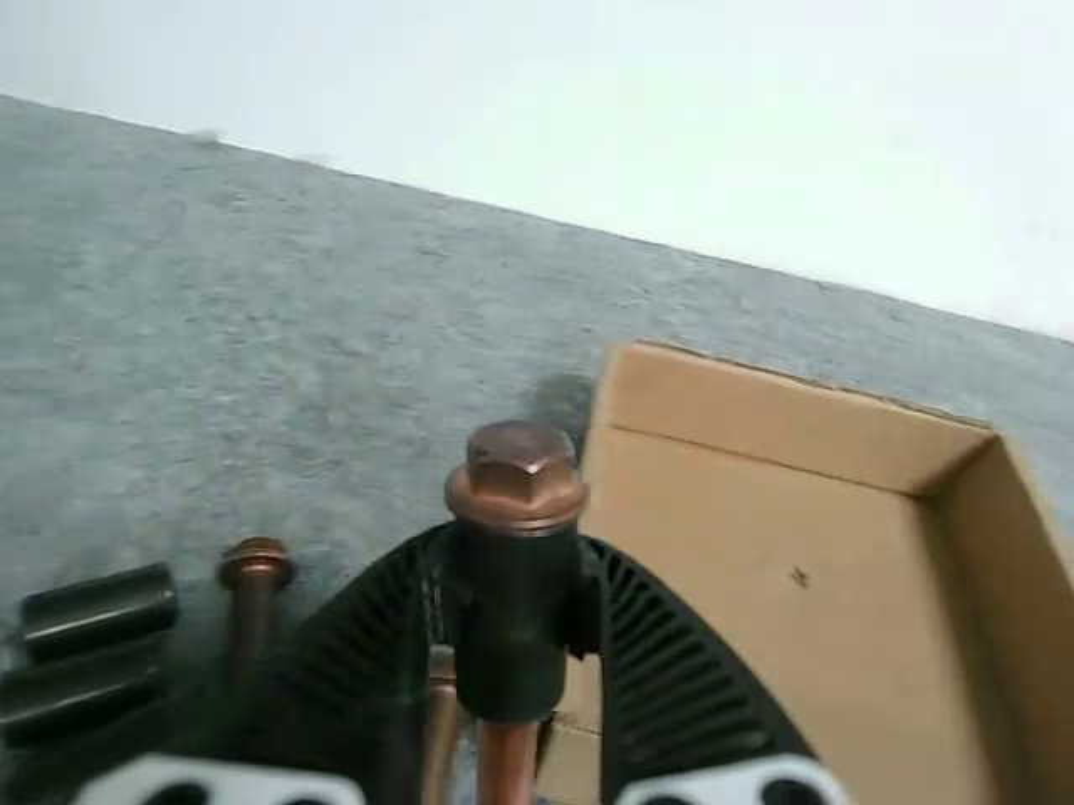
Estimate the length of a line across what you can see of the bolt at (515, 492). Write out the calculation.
True span ~ 1.7 cm
Opposite edges: (508, 532), (530, 422)
Apparent span = sqrt((530 - 508)**2 + (532 - 422)**2) = 112 px
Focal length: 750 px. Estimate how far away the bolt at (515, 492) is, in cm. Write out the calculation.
Distance from the camera = focal length * true span / apparent span = 750 * 1.7 / 112 = 11.4 cm
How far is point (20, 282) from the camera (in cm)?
31.1
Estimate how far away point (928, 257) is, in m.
0.434
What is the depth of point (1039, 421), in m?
0.373
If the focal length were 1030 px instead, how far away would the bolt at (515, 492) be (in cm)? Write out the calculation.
Distance from the camera = focal length * true span / apparent span = 1030 * 1.7 / 112 = 15.6 cm
